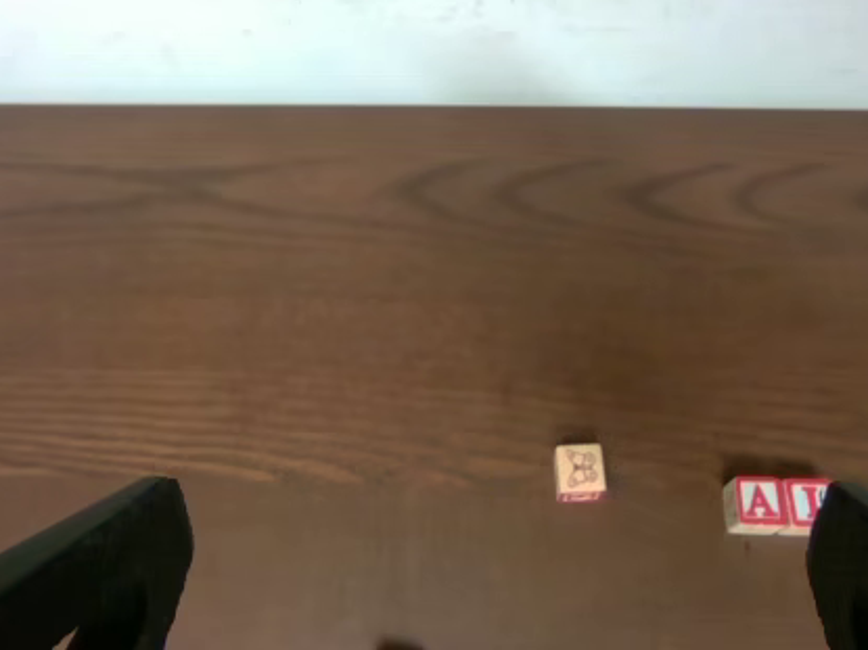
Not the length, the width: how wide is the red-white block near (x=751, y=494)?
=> 35 mm
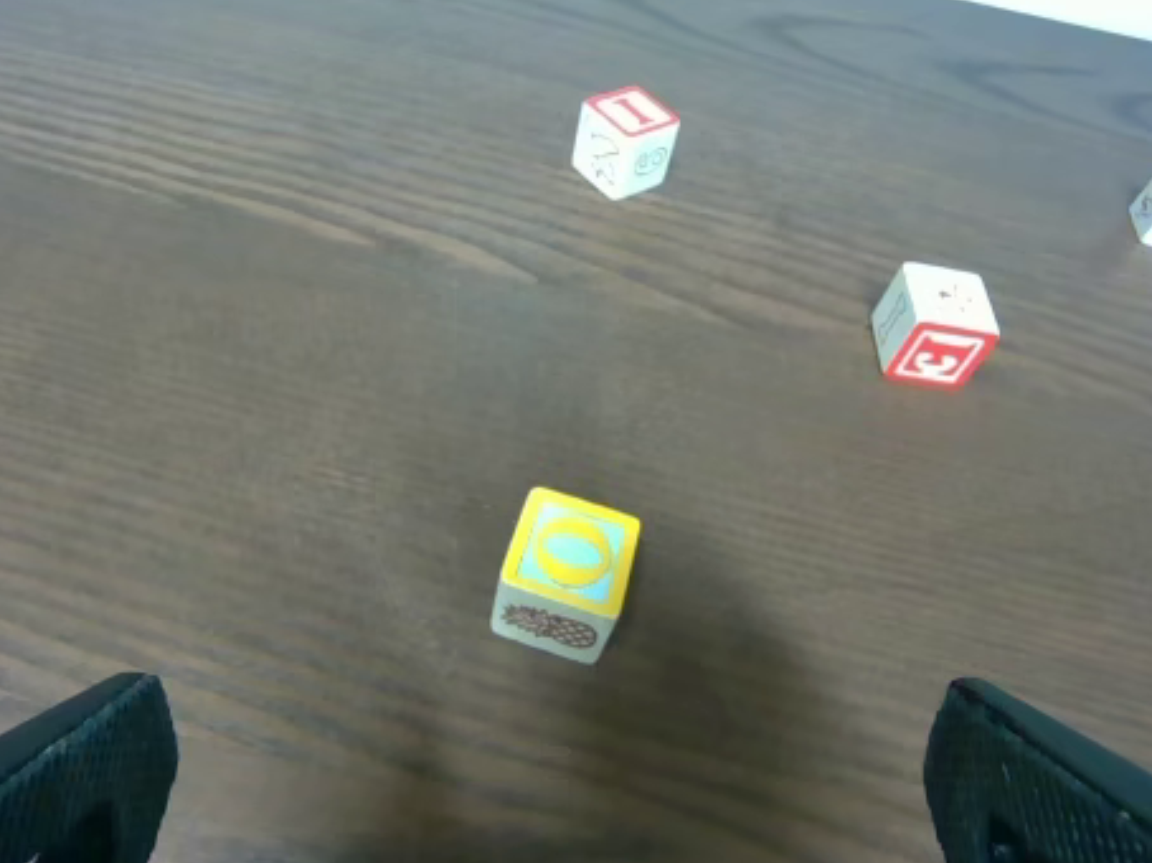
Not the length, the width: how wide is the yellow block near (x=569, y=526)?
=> 29 mm
